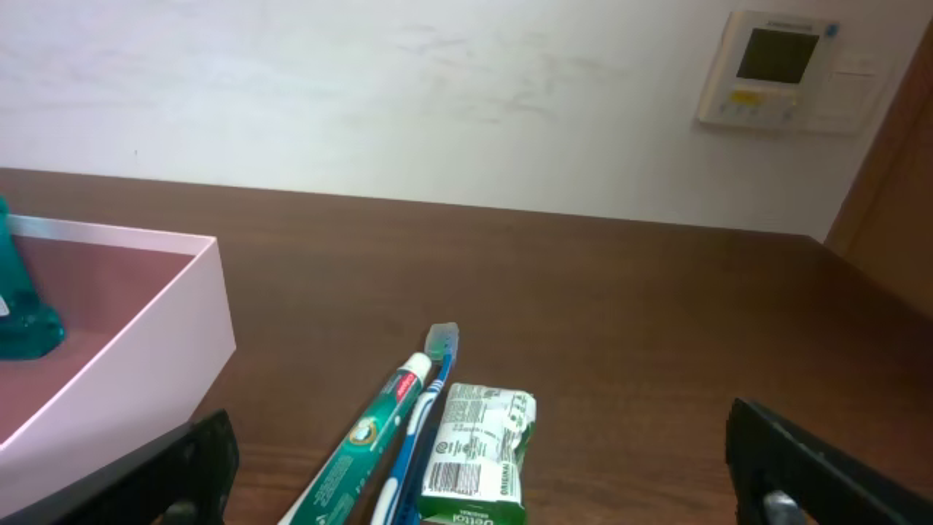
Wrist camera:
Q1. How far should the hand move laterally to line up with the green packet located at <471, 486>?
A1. 0.4 centimeters to the right

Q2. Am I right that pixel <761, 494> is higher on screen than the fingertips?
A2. no

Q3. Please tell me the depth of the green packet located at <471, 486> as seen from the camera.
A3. 23.5 centimeters

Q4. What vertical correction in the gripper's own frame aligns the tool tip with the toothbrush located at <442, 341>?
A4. 13.4 centimeters down

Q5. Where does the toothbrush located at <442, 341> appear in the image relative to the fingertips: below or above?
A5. above

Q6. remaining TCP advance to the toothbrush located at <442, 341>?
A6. 23.0 centimeters

